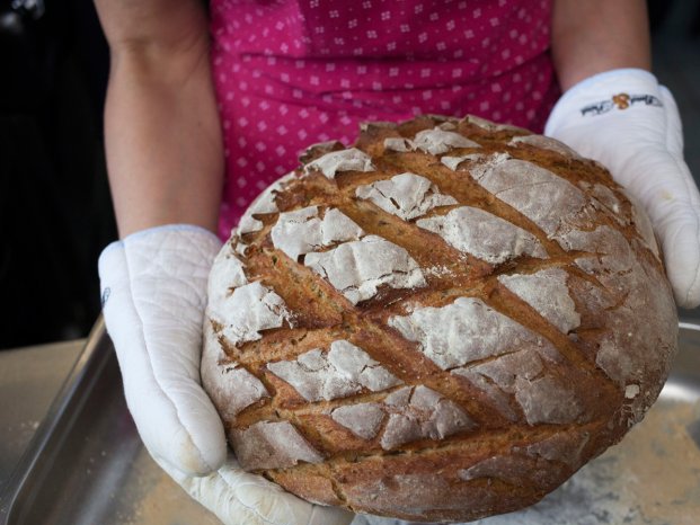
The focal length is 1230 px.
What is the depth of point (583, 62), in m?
1.029
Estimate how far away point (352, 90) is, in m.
0.964
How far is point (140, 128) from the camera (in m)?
0.956
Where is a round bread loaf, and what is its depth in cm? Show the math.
Pixel: (435, 322)
Endpoints: (202, 366), (665, 278)
Apparent size = sqrt((665 - 202)^2 + (366 - 278)^2) = 471 px
True size: about 30.0 cm
Depth = focal length * true size / apparent size = 1230 * 30.0 / 471 = 78.3 cm
